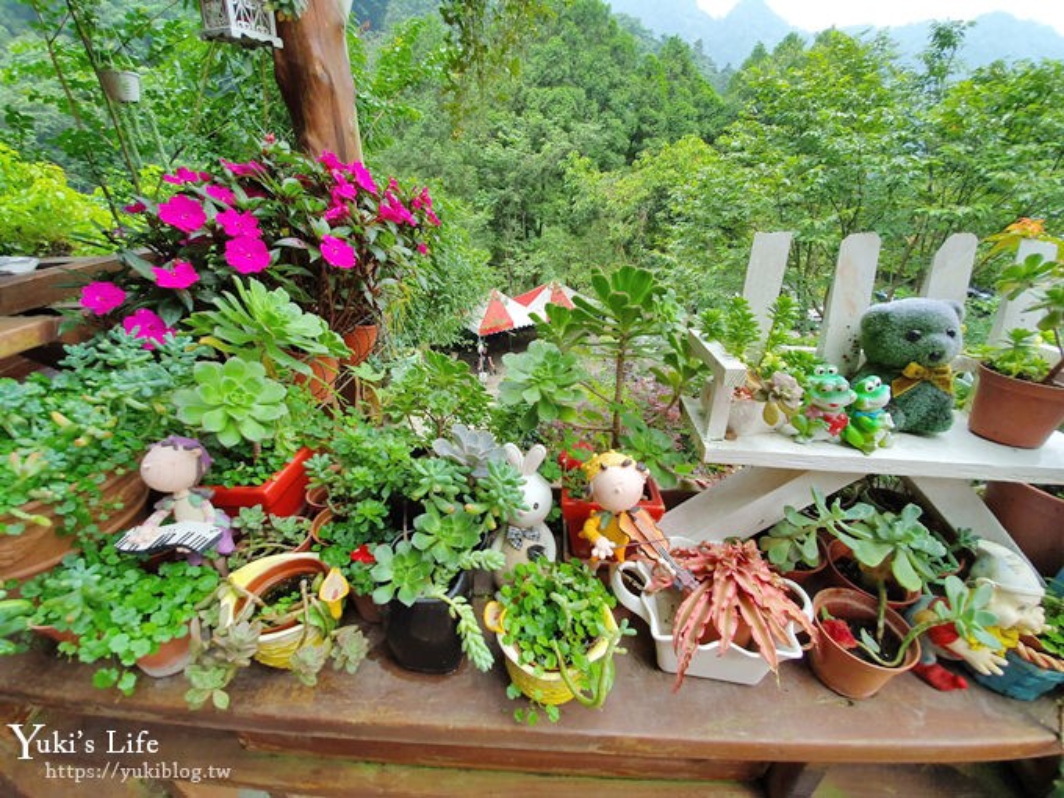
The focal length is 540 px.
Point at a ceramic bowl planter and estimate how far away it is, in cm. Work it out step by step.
Position in the image: (706, 651)
Opposite edges: (614, 592), (798, 657)
Size in the image = √((798 − 614)² + (657 − 592)²) = 195 px
Physical size ≈ 19.7 cm
Distance from the camera = focal length × physical size ÷ size in the image = 540 × 19.7 ÷ 195 = 54.6 cm
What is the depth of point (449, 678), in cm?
53.7
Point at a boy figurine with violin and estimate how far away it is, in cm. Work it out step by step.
Position in the image: (625, 515)
Opposite edges: (595, 456), (684, 585)
Size in the image = √((684 − 595)² + (585 − 456)²) = 157 px
Physical size ≈ 16.4 cm
Distance from the camera = focal length × physical size ÷ size in the image = 540 × 16.4 ÷ 157 = 56.4 cm
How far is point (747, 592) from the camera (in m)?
0.520
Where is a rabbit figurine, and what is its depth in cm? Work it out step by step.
Position in the image: (528, 520)
Opposite edges: (499, 585), (537, 443)
Size in the image = √((537 − 499)² + (585 − 443)²) = 147 px
Physical size ≈ 15.9 cm
Distance from the camera = focal length × physical size ÷ size in the image = 540 × 15.9 ÷ 147 = 58.4 cm
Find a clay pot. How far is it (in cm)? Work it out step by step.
Position in the image: (850, 662)
Opposite edges: (834, 589), (870, 697)
Size in the image = √((870 − 834)² + (697 − 589)²) = 114 px
Physical size ≈ 11.5 cm
Distance from the camera = focal length × physical size ÷ size in the image = 540 × 11.5 ÷ 114 = 54.5 cm
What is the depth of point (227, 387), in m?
0.499
